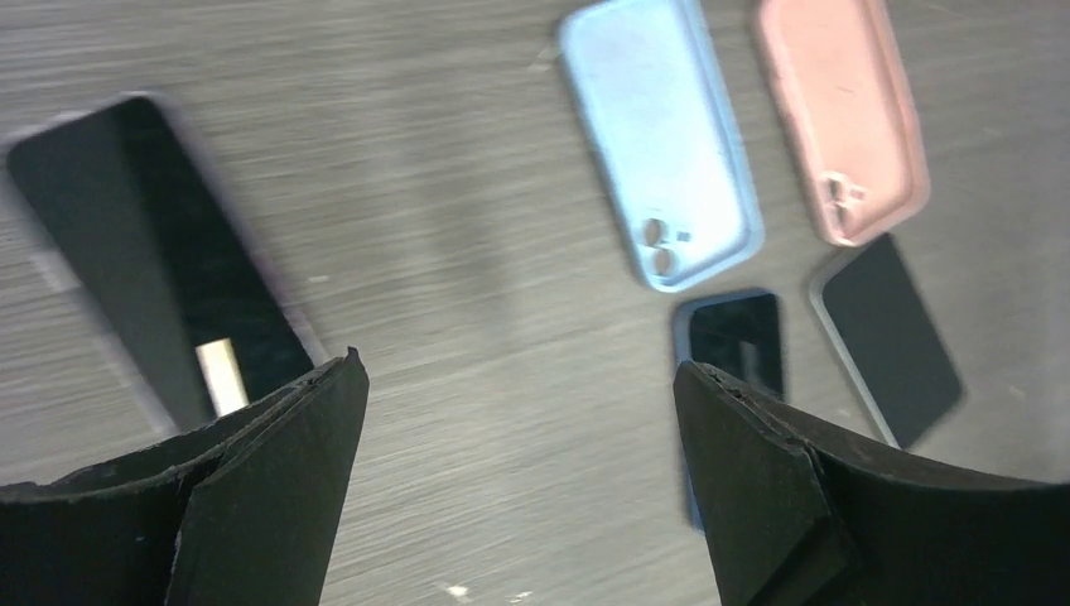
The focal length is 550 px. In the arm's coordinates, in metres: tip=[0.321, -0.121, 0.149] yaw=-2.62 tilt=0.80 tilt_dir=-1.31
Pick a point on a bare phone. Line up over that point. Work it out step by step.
Bare phone: pixel (143, 232)
Where the gripper would land: (456, 312)
Error right in the image ≈ -0.135 m
Error up in the image ≈ 0.038 m
Image right, in the arm's axes = (cos(yaw), sin(yaw)) = (cos(-2.62), sin(-2.62)) = (-0.867, -0.498)
Image up, in the arm's axes = (-sin(yaw), cos(yaw)) = (0.498, -0.867)
Move = error right · image right + error up · image up = -0.135 · (-0.867, -0.498) + 0.038 · (0.498, -0.867) = (0.136, 0.034) m
New position = tip + move = (0.321, -0.121) + (0.136, 0.034) = (0.457, -0.087) m
Length of the move = √(0.136² + 0.034²) = 0.140 m
Lined up before moving (within 0.02 m)? 0.140 ≥ 0.02, so no
